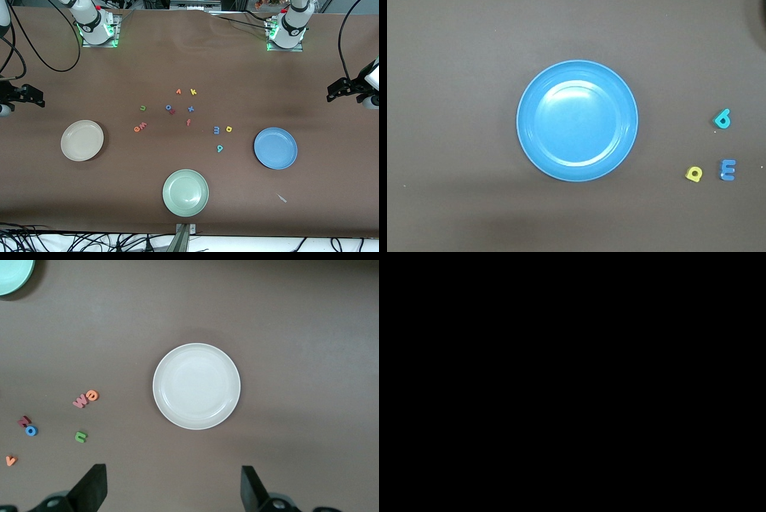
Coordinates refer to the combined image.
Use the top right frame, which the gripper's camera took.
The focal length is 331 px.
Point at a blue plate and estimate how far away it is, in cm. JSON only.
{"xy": [577, 120], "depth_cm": 55.2}
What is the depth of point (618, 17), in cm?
54.5
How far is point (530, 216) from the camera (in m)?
0.574
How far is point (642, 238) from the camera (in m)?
0.585
